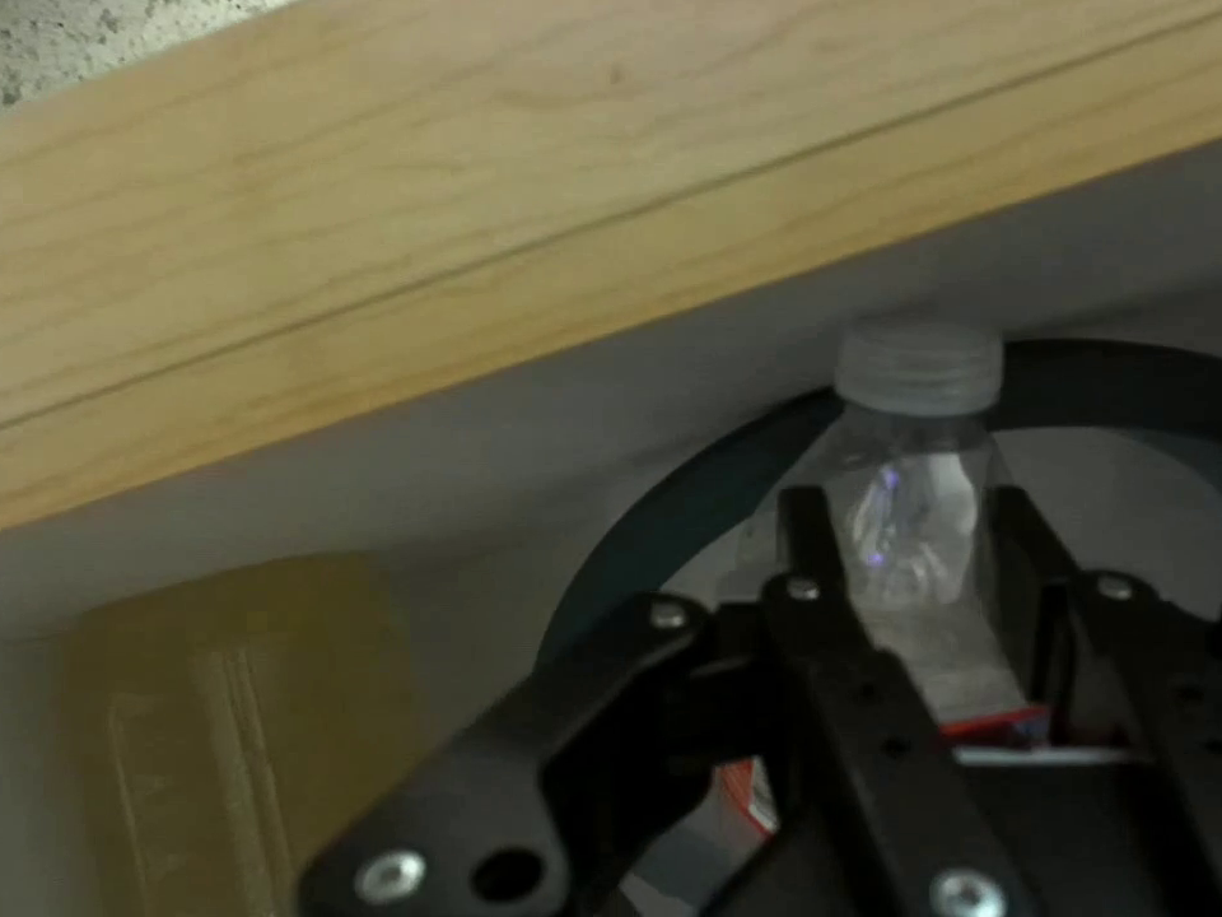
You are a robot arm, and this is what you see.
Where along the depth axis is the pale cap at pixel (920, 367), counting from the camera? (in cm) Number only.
16.6
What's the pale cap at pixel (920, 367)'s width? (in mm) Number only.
18
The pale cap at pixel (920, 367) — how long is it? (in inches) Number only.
1.2
